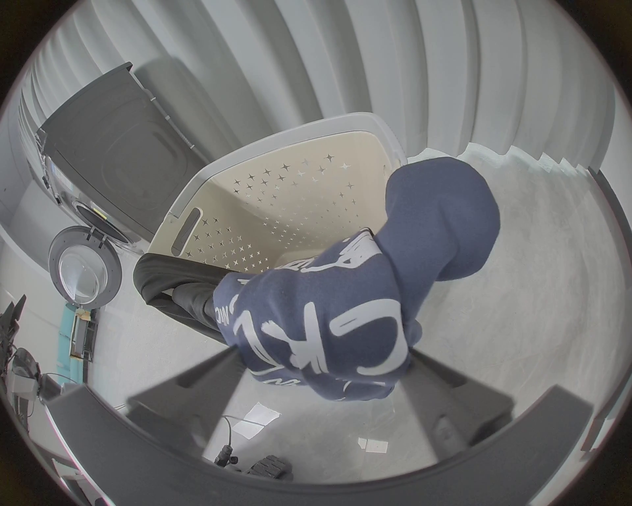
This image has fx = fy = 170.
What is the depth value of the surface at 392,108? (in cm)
45.0cm.
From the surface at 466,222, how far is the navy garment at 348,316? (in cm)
7.0cm.
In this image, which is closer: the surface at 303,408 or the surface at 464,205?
The surface at 464,205.
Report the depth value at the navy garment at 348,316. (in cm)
6.4cm.
